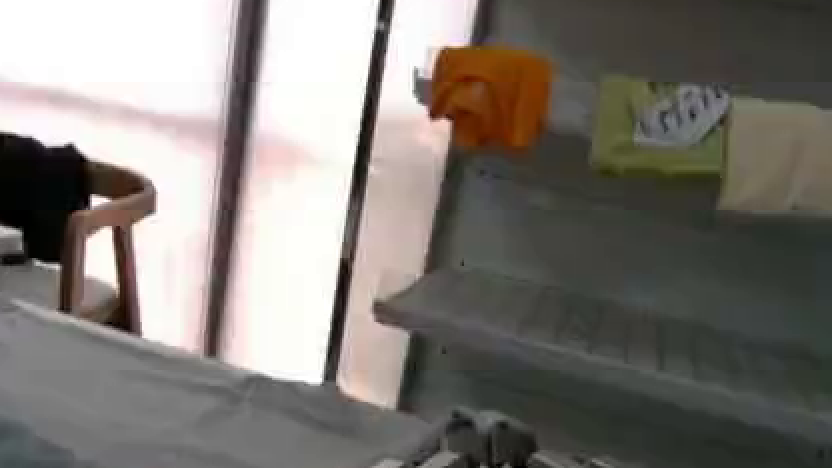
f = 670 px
What's the actual width across the cloth at 493,81 in cm? Just the number.

17.8

Please tell me the depth of the cloth at 493,81 as seen from the camera. Measure in cm. Just the number.

98.5

What's the distance to the fabric at 627,95 from the camera position in cm? Just the number.

96.2

